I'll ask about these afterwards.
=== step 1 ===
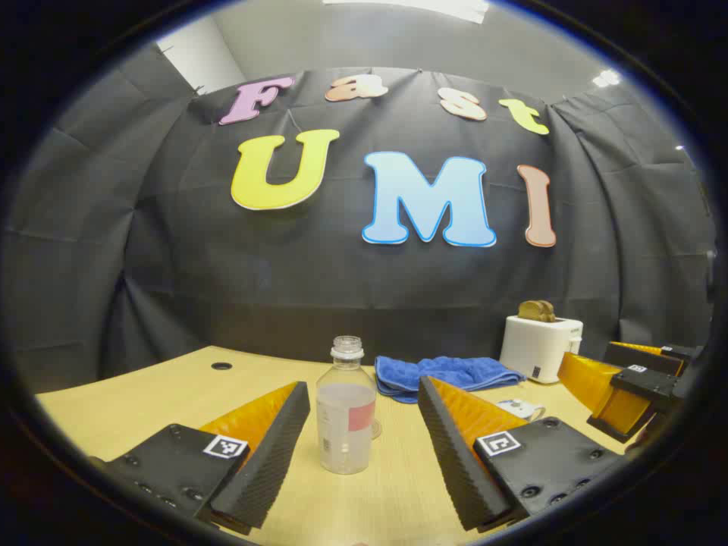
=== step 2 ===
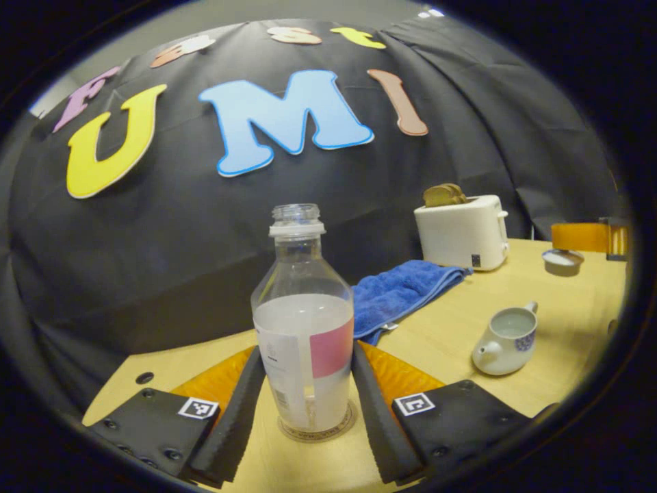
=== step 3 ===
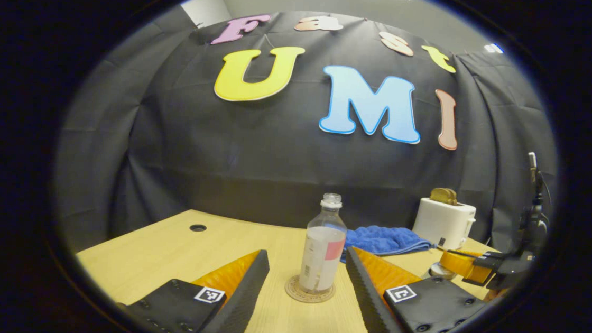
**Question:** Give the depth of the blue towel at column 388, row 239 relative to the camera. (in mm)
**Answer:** The depth at the blue towel at column 388, row 239 is 384 millimetres.

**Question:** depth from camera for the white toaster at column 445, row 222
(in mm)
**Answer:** The distance from the camera to the white toaster at column 445, row 222 is 335 millimetres.

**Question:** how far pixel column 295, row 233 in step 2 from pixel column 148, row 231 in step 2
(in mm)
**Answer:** A straight line from pixel column 295, row 233 in step 2 to pixel column 148, row 231 in step 2 would be 418 millimetres long.

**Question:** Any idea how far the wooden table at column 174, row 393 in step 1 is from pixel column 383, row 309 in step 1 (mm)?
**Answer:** The direct distance between the wooden table at column 174, row 393 in step 1 and pixel column 383, row 309 in step 1 works out to 547 millimetres.

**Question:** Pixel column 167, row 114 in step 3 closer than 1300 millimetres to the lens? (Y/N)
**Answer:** Y

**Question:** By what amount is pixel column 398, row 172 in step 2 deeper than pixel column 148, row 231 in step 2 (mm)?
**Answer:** Pixel column 398, row 172 in step 2 is more remote from the camera than pixel column 148, row 231 in step 2 by 188 millimetres.

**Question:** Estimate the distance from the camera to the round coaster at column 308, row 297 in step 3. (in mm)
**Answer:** The depth at the round coaster at column 308, row 297 in step 3 is 204 millimetres.

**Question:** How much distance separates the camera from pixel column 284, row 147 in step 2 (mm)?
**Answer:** Relative to the camera, pixel column 284, row 147 in step 2 sits at a depth of 410 millimetres.

